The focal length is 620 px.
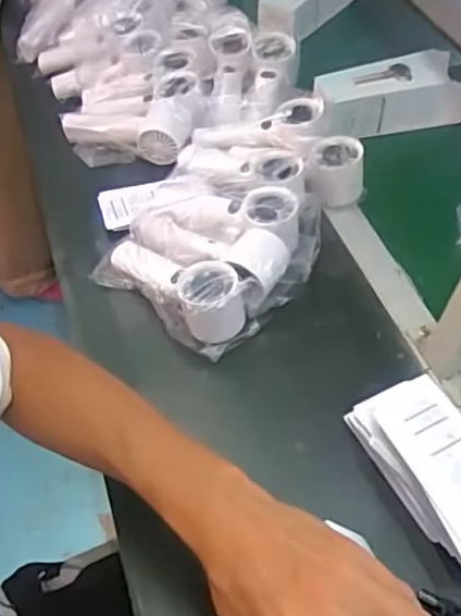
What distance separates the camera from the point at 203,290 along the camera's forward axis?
1.838 feet

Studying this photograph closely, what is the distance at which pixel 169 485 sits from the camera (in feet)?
1.206

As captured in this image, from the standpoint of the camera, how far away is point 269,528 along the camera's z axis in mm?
341

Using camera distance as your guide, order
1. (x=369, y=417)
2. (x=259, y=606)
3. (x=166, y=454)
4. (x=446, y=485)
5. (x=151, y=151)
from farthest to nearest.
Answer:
(x=151, y=151), (x=369, y=417), (x=446, y=485), (x=166, y=454), (x=259, y=606)

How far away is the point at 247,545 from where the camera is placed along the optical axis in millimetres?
333

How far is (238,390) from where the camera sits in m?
0.581

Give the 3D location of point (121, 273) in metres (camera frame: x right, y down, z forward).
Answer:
(-0.112, -0.035, 0.635)

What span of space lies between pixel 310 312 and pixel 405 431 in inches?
7.32

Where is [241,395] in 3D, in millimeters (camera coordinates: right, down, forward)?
(11, 82, 578)

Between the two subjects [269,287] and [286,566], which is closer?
[286,566]

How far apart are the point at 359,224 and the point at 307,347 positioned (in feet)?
0.590

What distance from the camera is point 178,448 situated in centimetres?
38.6

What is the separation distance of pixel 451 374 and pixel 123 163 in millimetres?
457

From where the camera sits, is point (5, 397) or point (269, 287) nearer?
point (5, 397)

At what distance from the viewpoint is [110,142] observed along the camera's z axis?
773 mm

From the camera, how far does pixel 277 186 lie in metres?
0.650

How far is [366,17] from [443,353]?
0.783 meters

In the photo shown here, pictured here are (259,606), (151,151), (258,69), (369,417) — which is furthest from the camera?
(258,69)

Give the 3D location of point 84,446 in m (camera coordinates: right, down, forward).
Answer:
(-0.097, 0.092, 0.405)

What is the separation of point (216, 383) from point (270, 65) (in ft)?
1.499

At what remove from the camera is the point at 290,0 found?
953 millimetres

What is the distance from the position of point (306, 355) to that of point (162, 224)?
0.196 m

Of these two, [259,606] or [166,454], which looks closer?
[259,606]
